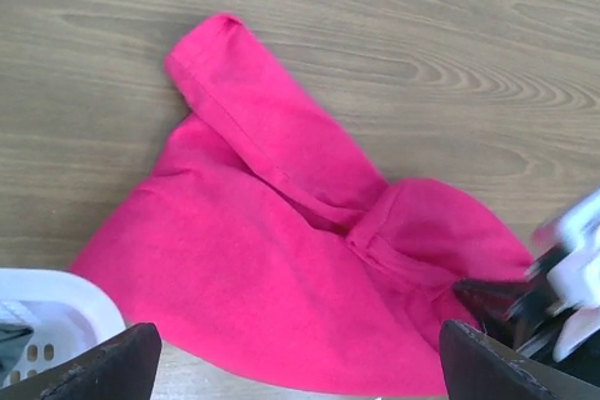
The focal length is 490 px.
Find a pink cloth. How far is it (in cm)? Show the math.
Pixel: (269, 250)
Edges: (205, 357), (361, 151)
Size in pixels = sqrt((361 - 205)^2 + (357 - 151)^2) = 258 px
Physical size ≈ 19.3 cm
Depth = focal length * physical size / size in pixels = 490 * 19.3 / 258 = 36.7 cm
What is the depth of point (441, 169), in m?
0.41
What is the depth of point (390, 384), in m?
0.38
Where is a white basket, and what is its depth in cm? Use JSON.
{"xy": [71, 316], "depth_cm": 23.9}
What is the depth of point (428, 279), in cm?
38.1
